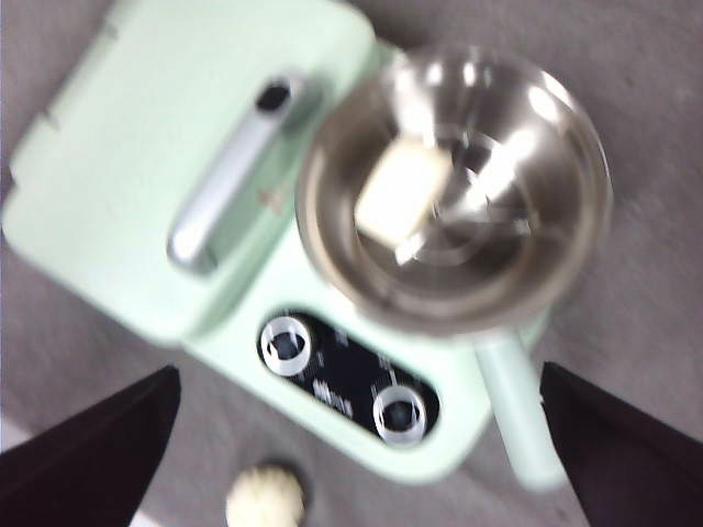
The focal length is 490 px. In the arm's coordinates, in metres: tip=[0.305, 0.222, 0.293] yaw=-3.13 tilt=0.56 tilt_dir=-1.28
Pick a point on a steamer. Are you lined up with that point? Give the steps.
Steamer: pixel (328, 235)
Where the gripper would land: (412, 357)
Offset right in the picture ≈ -0.037 m
Offset up in the picture ≈ 0.064 m
Picture right, in the arm's axes = (cos(yaw), sin(yaw)) = (cos(-3.13), sin(-3.13)) = (-1.000, -0.012)
Picture up, in the arm's axes = (-sin(yaw), cos(yaw)) = (0.012, -1.000)
Move = offset right · picture right + offset up · picture up = -0.037 · (-1.000, -0.012) + 0.064 · (0.012, -1.000) = (0.038, -0.064) m
Goal = tip + move = (0.305, 0.222) + (0.038, -0.064) = (0.343, 0.158) m
Distance to move = √(0.038² + (-0.064)²) = 0.074 m
Lined up (within 0.02 m)? 0.074 ≥ 0.02, so no
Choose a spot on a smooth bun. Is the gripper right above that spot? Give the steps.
Smooth bun: pixel (266, 501)
Where the gripper would land: (412, 357)
Offset right in the picture ≈ -0.104 m
Offset up in the picture ≈ -0.103 m
Picture right, in the arm's axes = (cos(yaw), sin(yaw)) = (cos(-3.13), sin(-3.13)) = (-1.000, -0.012)
Picture up, in the arm's axes = (-sin(yaw), cos(yaw)) = (0.012, -1.000)
Move = offset right · picture right + offset up · picture up = -0.104 · (-1.000, -0.012) + (-0.103) · (0.012, -1.000) = (0.103, 0.104) m
Goal = tip + move = (0.305, 0.222) + (0.103, 0.104) = (0.408, 0.326) m
Distance to move = √(0.103² + 0.104²) = 0.146 m
Lined up (within 0.02 m)? 0.146 ≥ 0.02, so no
